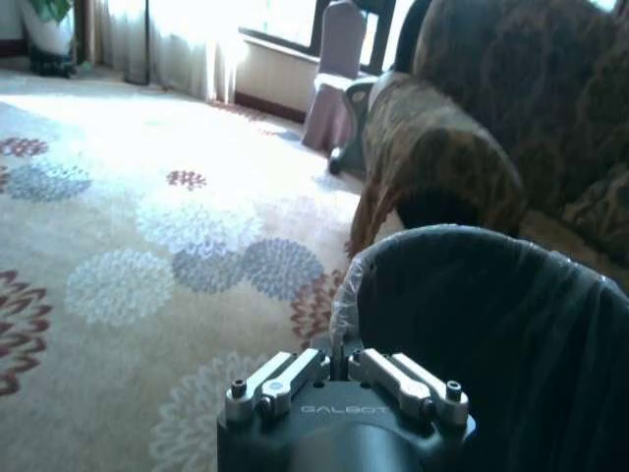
I need to know which of pixel [185, 83] and pixel [507, 74] is farther from the camera.
=> pixel [185, 83]
Report the depth value at pixel [612, 93].
=> 932 millimeters
How far are pixel [612, 93] and pixel [507, 74] from each other?
=> 280 millimeters
